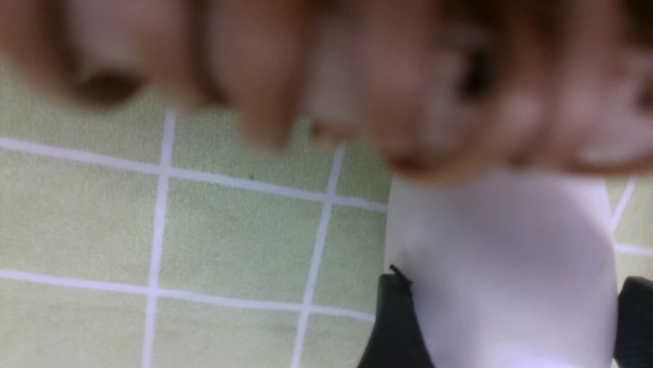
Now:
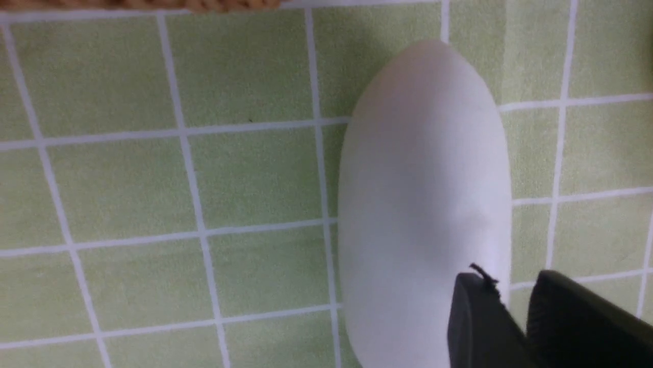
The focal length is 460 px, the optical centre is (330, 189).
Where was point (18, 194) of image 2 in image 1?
out of view
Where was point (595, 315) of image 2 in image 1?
on the gripper
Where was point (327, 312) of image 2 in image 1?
out of view
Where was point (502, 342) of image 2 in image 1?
on the gripper
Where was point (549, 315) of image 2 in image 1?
on the gripper
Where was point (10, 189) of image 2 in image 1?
out of view
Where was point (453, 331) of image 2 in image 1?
on the gripper
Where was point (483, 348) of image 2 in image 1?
on the gripper
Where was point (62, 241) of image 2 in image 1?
out of view
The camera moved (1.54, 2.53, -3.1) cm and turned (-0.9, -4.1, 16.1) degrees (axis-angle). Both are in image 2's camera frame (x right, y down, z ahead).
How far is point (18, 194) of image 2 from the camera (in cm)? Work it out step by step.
In image 1: out of view, so can't triangulate
Estimated depth ≈ 16.2 cm
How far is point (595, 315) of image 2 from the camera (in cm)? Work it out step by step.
In image 1: it moves with the camera, so can't triangulate
Estimated depth ≈ 9.2 cm
